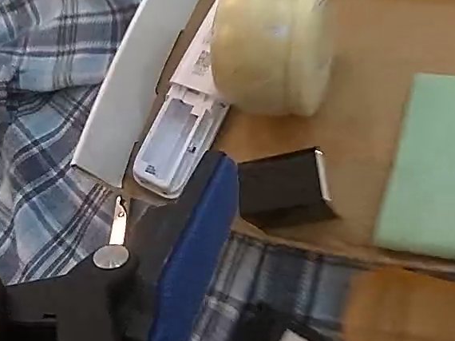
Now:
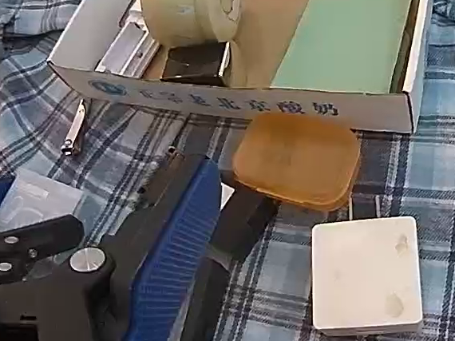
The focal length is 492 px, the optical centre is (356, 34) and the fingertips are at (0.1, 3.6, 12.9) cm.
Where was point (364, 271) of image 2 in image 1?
out of view
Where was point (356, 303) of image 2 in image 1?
out of view
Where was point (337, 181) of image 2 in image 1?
out of view
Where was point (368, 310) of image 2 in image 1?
out of view
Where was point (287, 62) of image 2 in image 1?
[399, 174]
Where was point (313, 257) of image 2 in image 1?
out of view
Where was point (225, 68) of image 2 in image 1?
[327, 187]
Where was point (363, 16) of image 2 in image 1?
out of view
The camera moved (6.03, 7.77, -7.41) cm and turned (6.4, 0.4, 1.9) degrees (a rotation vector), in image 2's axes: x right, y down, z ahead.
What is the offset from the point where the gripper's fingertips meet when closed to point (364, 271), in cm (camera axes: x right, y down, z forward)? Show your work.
Match in image 1: out of view, so can't triangulate
Depth by eye ≈ 18.5 cm
Right of the camera ≈ 0.4 cm
Down from the camera ≈ 9.7 cm
Offset = (right, down, depth) − fingertips = (0.4, 9.7, 18.5) − (0.1, 3.6, 12.9) = (0.3, 6.1, 5.6) cm
Is that point where the fingertips would close? no
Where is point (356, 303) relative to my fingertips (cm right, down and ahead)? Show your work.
Match in image 1: out of view, so can't triangulate
Depth by eye ≈ 17.6 cm
Right of the camera ≈ 0.0 cm
Down from the camera ≈ 10.8 cm
Offset = (right, down, depth) − fingertips = (0.0, 10.8, 17.6) − (0.1, 3.6, 12.9) = (-0.1, 7.2, 4.7) cm
Is that point where the fingertips would close? no
